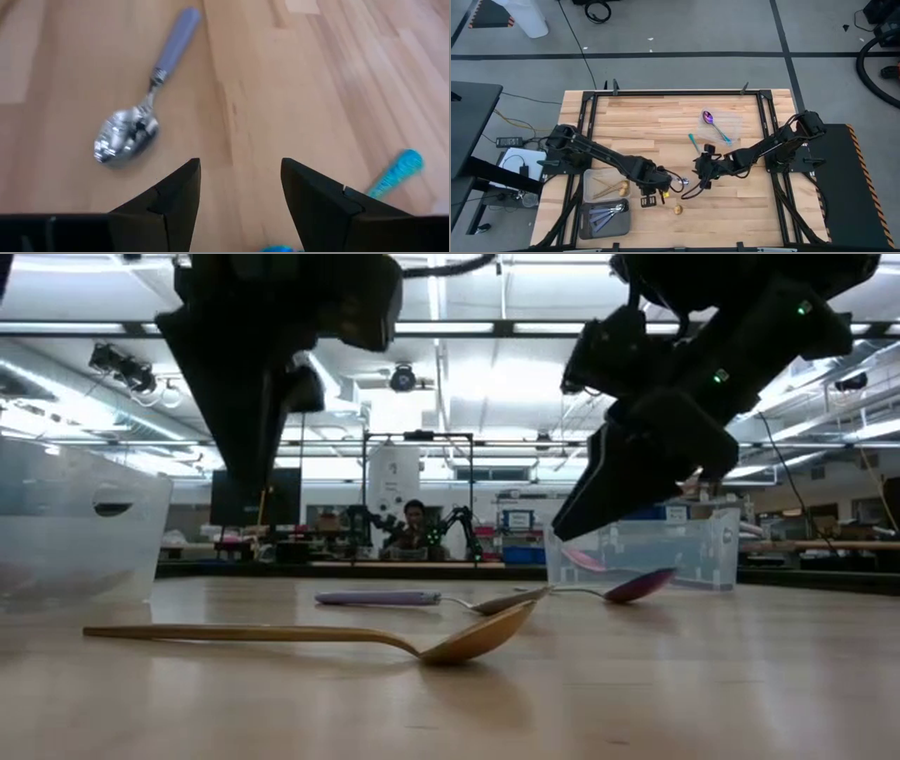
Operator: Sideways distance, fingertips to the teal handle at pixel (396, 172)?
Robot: Centering the tool tip on the teal handle at pixel (396, 172) calls for a sideways translation of 131 millimeters right.
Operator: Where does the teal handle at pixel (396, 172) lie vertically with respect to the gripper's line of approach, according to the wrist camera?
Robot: The gripper's vertical error to the teal handle at pixel (396, 172), expressed in its own frame, is 43 millimeters down.
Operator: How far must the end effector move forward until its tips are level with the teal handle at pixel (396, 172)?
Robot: To be level with the teal handle at pixel (396, 172), the gripper must still advance 63 millimeters.
